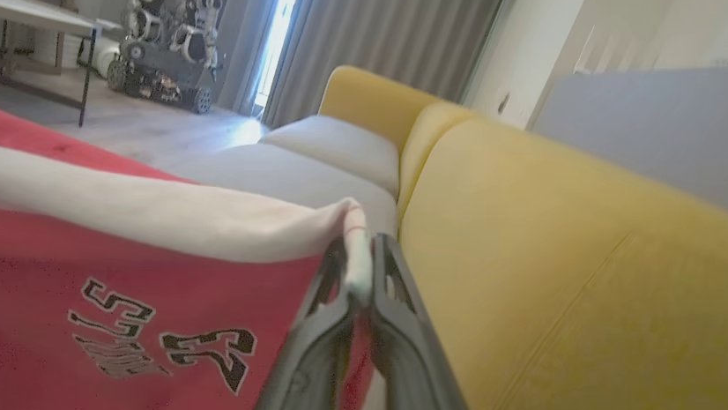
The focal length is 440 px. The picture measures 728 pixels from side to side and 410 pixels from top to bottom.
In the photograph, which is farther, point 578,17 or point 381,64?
point 381,64

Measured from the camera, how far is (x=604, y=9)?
1.458 meters

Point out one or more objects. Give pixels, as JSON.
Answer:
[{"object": "garment", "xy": [12, 277]}]

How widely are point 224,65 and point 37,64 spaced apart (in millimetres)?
1245

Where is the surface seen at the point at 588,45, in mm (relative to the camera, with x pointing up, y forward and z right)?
(530, 1451, 744)

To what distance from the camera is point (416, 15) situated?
3.355m

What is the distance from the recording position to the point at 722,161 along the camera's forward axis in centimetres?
62.9

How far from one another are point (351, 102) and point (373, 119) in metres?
0.180

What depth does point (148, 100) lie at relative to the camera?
9.740ft

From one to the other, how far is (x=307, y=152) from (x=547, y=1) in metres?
1.315

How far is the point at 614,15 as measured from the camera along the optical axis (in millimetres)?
1459

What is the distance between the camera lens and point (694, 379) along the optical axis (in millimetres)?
308

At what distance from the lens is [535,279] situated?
0.359 m

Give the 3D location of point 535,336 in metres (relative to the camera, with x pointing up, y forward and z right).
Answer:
(-0.103, 0.339, 0.134)

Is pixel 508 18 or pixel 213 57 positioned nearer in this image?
pixel 508 18

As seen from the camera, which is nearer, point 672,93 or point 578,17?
point 672,93

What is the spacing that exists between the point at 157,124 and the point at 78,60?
45.81 inches

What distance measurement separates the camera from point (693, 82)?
76.7 centimetres
